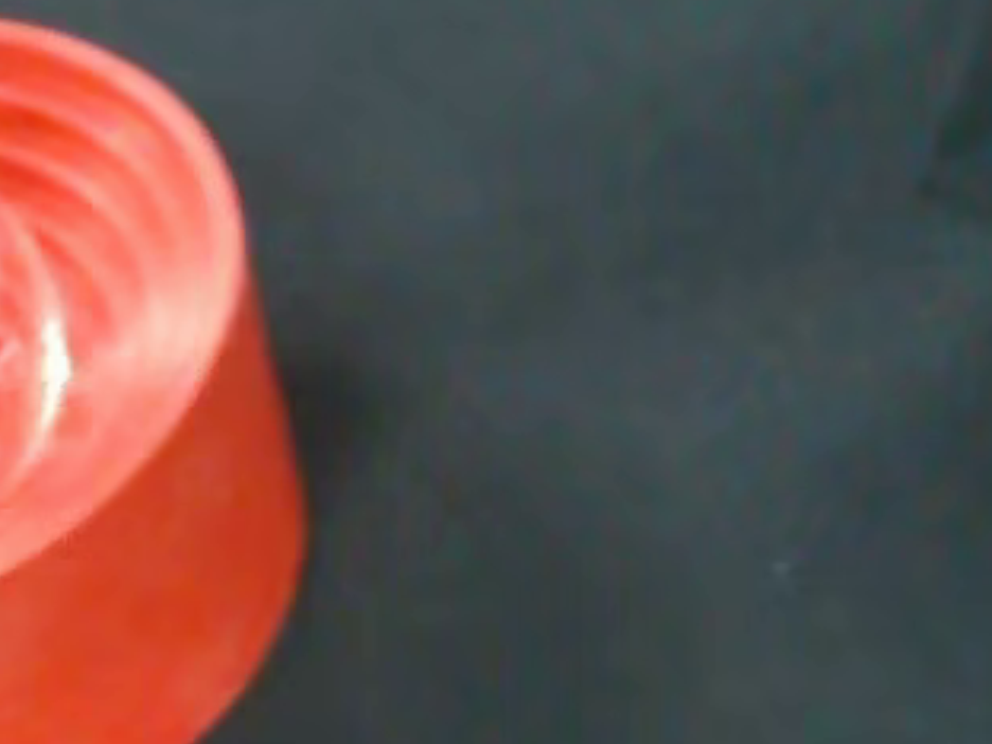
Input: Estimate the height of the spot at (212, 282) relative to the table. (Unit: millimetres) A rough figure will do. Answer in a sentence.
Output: It's 47 mm up.
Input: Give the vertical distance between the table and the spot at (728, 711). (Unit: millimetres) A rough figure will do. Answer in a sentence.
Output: It's 0 mm up.
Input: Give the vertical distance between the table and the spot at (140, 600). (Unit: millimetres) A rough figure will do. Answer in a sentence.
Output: It's 31 mm up.
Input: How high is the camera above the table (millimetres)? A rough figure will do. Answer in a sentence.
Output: It's 201 mm up.
